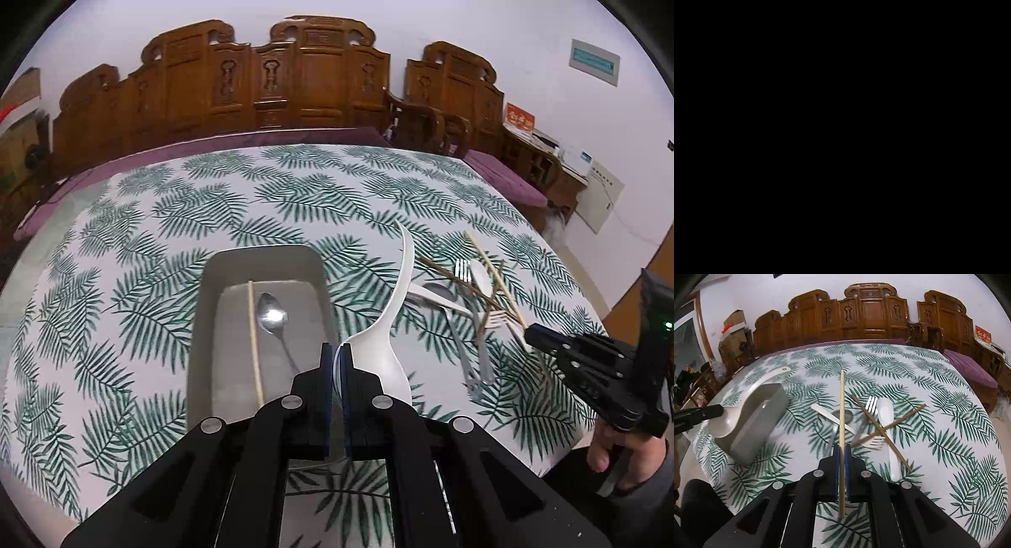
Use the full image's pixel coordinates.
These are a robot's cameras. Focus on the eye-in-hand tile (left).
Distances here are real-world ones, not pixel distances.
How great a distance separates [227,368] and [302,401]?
177 millimetres

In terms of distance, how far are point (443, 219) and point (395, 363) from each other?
0.377 m

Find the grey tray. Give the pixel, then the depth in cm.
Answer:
(202, 337), 21.1 cm

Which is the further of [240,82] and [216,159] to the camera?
[240,82]

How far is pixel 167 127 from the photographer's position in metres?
0.930

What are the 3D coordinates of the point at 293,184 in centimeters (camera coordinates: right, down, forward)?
(-8.5, -19.9, 47.0)

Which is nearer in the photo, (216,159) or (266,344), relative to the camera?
(266,344)

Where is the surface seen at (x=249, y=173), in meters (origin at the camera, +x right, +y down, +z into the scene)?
(-0.186, -0.240, 0.491)

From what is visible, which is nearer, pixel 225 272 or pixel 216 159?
pixel 225 272

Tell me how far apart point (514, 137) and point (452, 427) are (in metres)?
1.758

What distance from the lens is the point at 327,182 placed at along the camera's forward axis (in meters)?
0.485

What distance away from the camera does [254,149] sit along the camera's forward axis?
590 mm

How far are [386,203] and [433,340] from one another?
280 mm

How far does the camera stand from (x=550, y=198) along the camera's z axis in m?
1.001

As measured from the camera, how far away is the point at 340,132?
1089mm

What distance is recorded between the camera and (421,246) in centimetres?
37.9

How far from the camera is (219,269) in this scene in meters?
0.261

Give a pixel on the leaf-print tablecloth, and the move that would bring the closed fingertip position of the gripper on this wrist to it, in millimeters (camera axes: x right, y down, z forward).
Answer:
(252, 202), offset (-145, -181, 286)

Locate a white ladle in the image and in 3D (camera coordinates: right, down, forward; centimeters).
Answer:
[392, 320], at (3.4, 2.1, 15.6)

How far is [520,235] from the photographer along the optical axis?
1.507ft
